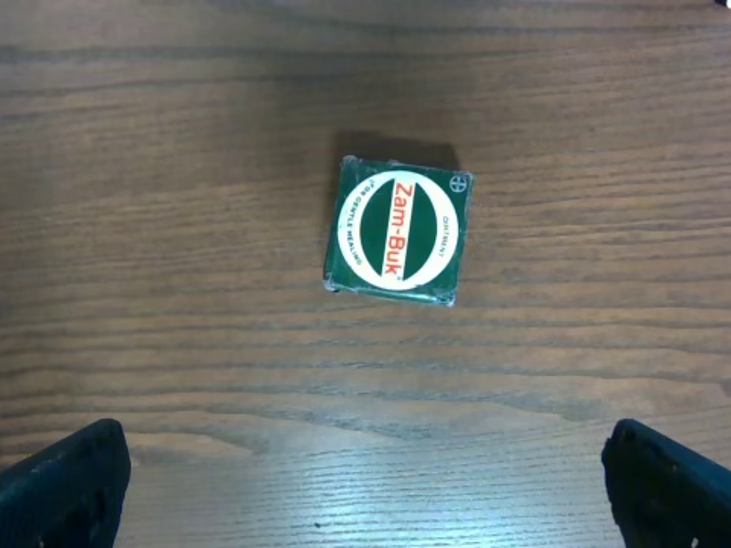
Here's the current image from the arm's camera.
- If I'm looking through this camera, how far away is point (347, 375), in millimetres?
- 256 millimetres.
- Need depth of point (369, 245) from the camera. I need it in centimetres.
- 23 centimetres.
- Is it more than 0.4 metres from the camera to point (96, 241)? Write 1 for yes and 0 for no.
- 0
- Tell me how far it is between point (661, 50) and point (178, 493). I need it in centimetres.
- 34 centimetres.
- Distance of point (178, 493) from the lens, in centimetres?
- 26 centimetres.
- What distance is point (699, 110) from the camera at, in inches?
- 10 inches.
